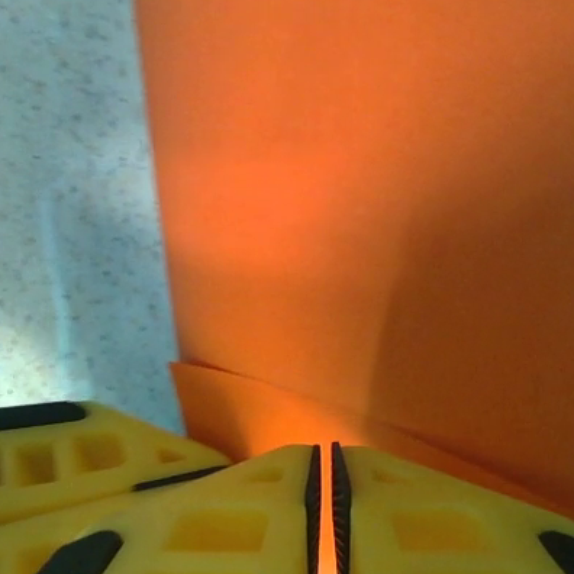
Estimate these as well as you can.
* **the orange paper @ x=400, y=96 along-axis offset from the fingertips:** 0.017 metres
* **TCP line-up move for the orange paper @ x=400, y=96:** right by 0.011 metres, up by 0.057 metres
